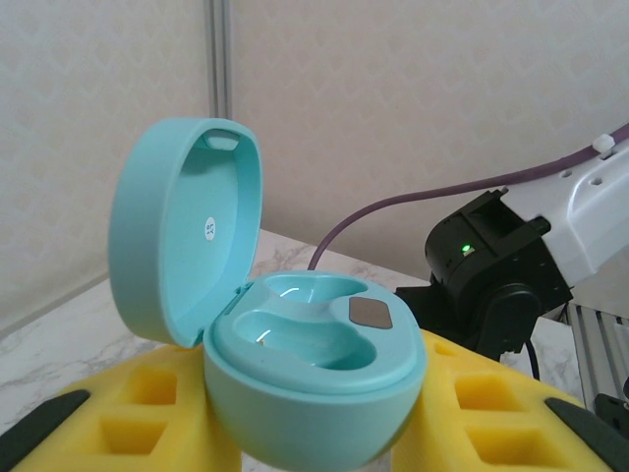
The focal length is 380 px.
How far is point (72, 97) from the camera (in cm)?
53.1
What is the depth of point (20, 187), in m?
0.504
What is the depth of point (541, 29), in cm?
53.1
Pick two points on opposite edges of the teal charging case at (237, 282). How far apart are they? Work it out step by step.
Physical span ≈ 6.0 cm
Edges: (128, 160), (386, 449)
Apparent span = √((386 - 128)² + (449 - 160)²) = 387 px
